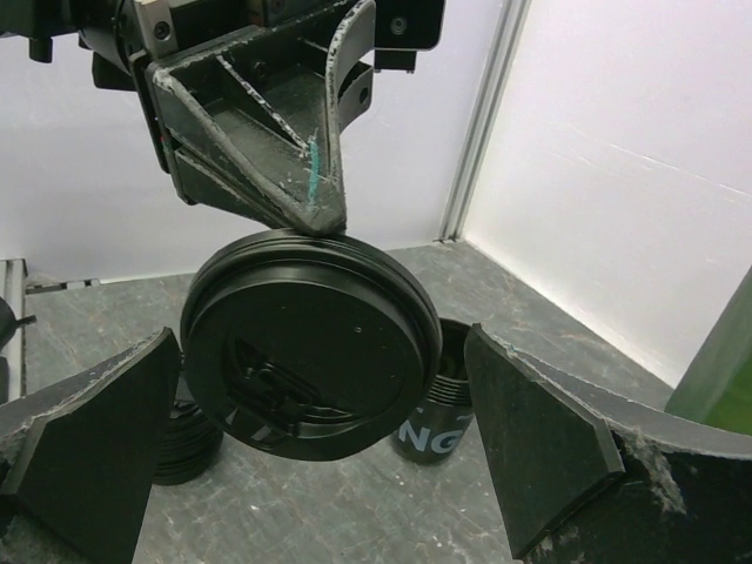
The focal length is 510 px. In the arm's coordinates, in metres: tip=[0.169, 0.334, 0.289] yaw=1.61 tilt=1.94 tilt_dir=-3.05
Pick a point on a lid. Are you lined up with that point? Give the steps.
Lid: at (309, 326)
Spot straight below the gripper: (321, 340)
Error right in the picture ≈ -0.004 m
Error up in the picture ≈ 0.002 m
Picture right, in the arm's axes = (cos(yaw), sin(yaw)) = (cos(1.61), sin(1.61)) = (-0.039, 0.999)
Picture up, in the arm's axes = (-sin(yaw), cos(yaw)) = (-0.999, -0.039)
Move = error right × picture right + error up × picture up = -0.004 × (-0.039, 0.999) + 0.002 × (-0.999, -0.039) = (-0.002, -0.004) m
Target = tip + move = (0.169, 0.334) + (-0.002, -0.004) = (0.167, 0.330) m
Distance to move = √((-0.002)² + (-0.004)²) = 0.004 m
Lined up (within 0.02 m)? 0.004 < 0.02, so yes
